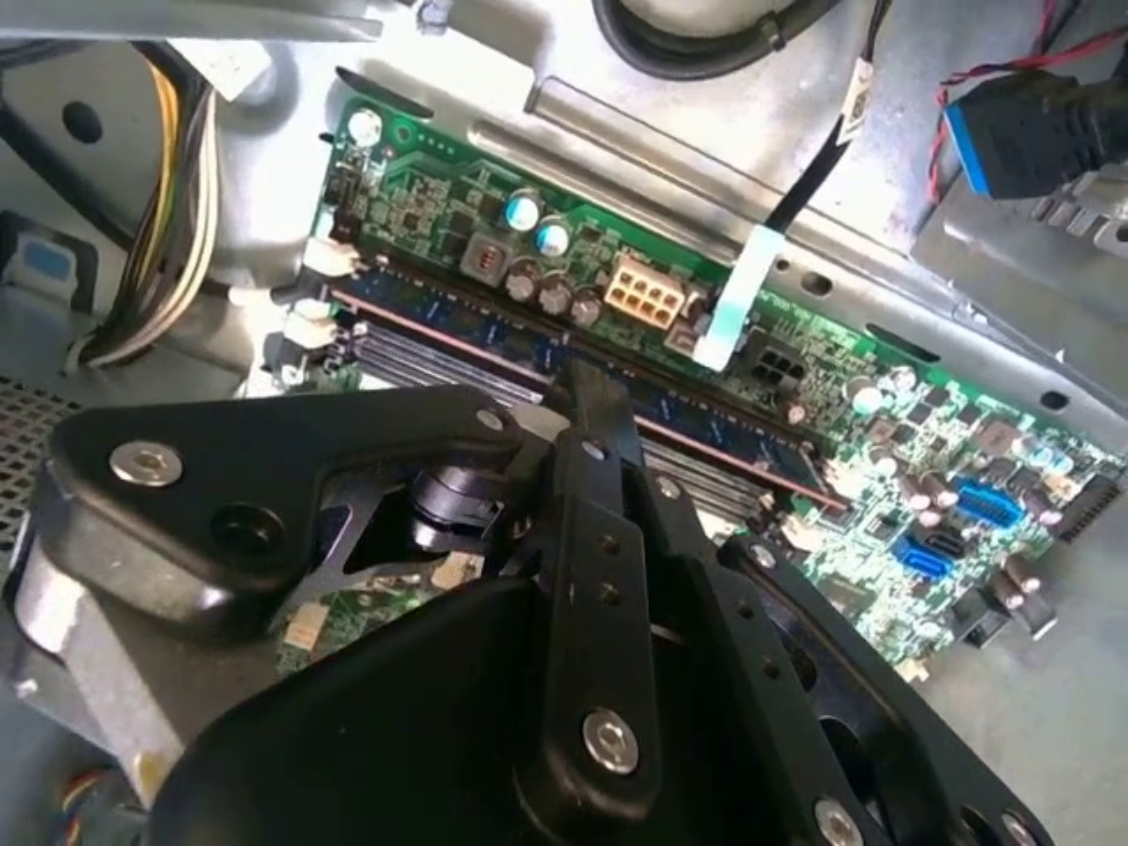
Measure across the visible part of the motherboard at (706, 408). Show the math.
Physical size ≈ 23.9 cm
Edges: (317, 219), (1035, 568)
Apparent size = √((1035 - 317)² + (568 - 219)²) = 798 px
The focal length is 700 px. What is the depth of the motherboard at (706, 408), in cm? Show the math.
Depth = focal length × physical size / apparent size = 700 × 23.9 / 798 = 21.0 cm
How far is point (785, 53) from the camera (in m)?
0.170
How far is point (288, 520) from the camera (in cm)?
7.2
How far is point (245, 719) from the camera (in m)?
0.057
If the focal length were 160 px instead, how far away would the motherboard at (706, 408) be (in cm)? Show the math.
Depth = focal length × physical size / apparent size = 160 × 23.9 / 798 = 4.8 cm
